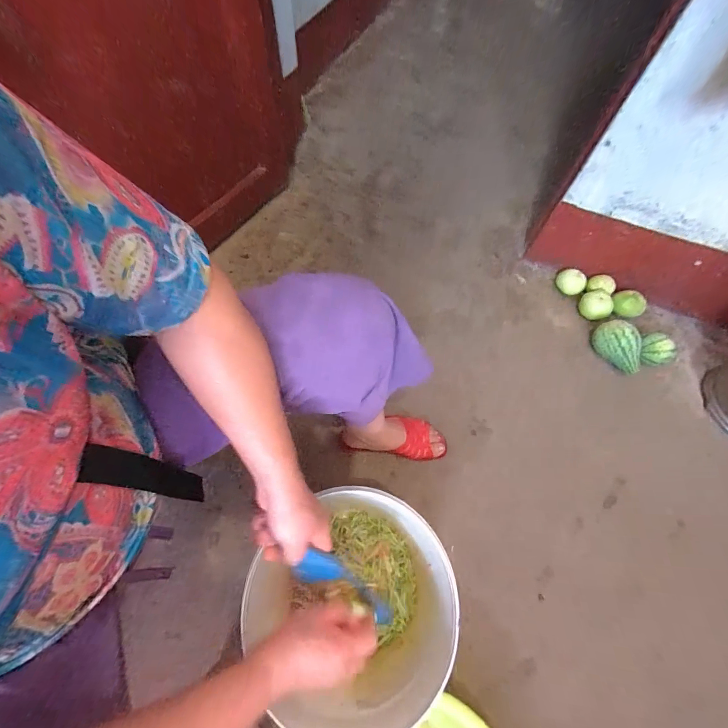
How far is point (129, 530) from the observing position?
330mm

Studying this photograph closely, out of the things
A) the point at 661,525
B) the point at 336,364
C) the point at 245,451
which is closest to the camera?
the point at 245,451

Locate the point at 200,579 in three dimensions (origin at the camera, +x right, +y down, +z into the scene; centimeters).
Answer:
(-29.5, 39.0, 61.2)

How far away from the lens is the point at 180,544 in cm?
62.7

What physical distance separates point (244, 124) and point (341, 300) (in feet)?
2.209

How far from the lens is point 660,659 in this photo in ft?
1.942

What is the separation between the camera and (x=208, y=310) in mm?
294

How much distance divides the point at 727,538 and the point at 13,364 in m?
1.088

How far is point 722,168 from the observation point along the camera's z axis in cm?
63.5

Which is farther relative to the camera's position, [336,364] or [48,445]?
[336,364]

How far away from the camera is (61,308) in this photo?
196 mm

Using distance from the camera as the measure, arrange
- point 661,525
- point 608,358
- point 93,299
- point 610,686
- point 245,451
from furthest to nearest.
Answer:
point 608,358 > point 661,525 > point 610,686 > point 245,451 > point 93,299

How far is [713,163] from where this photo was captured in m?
0.633

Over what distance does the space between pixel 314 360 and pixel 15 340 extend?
23.8 centimetres

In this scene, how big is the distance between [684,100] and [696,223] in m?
0.270

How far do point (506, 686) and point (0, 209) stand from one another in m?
0.834

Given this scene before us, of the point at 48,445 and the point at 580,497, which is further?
the point at 580,497

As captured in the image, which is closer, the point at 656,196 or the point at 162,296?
the point at 162,296

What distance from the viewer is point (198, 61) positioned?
0.469 metres

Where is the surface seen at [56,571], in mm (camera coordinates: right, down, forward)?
(-239, 162, 264)

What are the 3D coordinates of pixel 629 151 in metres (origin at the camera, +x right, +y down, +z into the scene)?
(0.519, -0.415, 0.662)

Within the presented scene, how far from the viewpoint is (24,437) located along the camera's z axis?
0.650 ft

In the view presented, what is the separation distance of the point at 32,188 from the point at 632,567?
96.5cm
